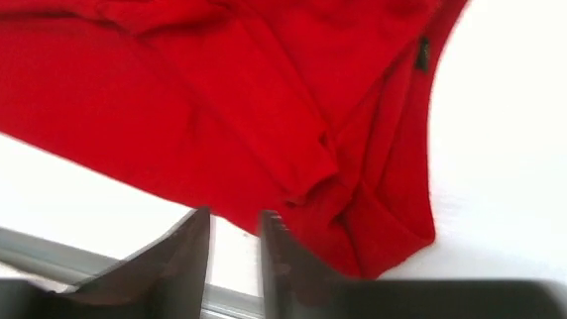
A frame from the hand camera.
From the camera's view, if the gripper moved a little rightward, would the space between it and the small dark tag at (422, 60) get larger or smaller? smaller
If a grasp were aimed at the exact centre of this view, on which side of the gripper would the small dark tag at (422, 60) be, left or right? right
